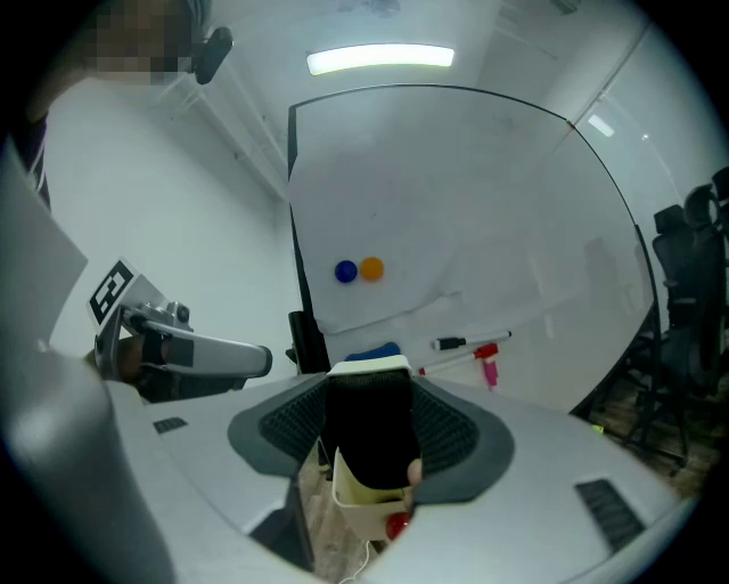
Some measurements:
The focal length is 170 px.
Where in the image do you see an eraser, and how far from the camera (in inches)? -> x=370, y=431, 3.3 inches
